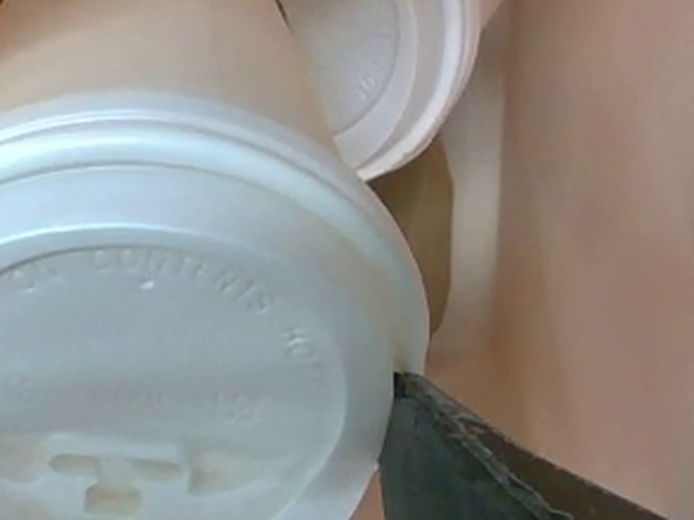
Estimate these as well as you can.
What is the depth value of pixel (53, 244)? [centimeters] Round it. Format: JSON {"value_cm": 12}
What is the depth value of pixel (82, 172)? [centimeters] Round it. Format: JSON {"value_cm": 12}
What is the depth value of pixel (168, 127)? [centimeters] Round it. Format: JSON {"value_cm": 12}
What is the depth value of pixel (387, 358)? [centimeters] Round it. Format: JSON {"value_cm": 14}
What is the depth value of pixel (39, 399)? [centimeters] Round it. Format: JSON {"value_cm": 13}
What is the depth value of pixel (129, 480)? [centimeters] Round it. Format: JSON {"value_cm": 14}
